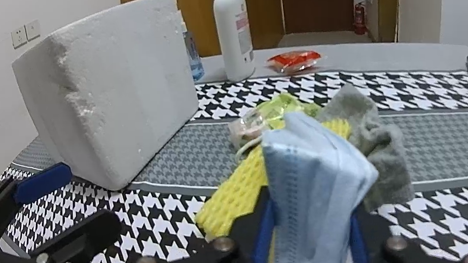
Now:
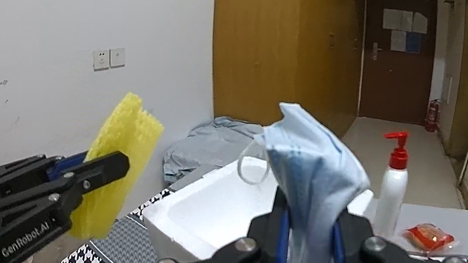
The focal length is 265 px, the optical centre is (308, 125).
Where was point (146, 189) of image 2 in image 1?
hidden
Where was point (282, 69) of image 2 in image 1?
out of view
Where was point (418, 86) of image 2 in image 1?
out of view
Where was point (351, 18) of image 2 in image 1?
out of view
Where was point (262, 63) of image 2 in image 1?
out of view
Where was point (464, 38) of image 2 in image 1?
out of view
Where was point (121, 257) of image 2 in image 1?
[31, 158]
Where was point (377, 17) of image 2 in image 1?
out of view
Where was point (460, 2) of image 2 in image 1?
out of view
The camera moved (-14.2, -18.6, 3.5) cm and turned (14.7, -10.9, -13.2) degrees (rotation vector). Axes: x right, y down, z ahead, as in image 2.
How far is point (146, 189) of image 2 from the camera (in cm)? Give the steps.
Match in image 1: hidden, so can't triangulate
Depth: about 118.4 cm
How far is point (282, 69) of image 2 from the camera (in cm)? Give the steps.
Match in image 1: out of view, so can't triangulate
Depth: about 145.2 cm
